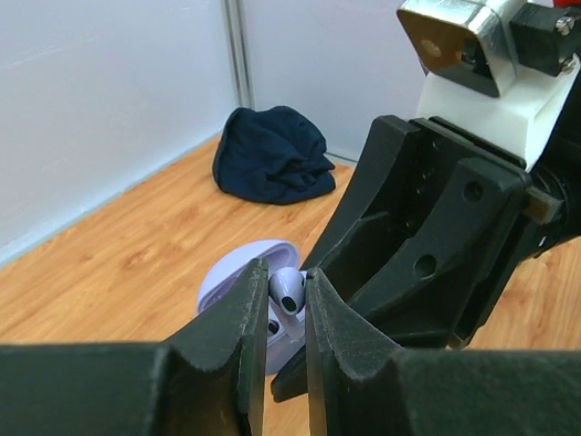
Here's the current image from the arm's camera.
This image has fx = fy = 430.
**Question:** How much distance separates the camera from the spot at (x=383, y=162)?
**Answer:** 0.187 m

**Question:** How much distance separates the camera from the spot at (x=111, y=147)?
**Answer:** 0.720 m

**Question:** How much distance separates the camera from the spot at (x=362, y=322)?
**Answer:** 0.094 m

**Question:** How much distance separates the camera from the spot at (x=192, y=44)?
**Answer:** 0.789 m

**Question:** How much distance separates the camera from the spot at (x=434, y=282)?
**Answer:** 0.186 m

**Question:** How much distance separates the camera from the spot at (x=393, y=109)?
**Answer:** 0.747 m

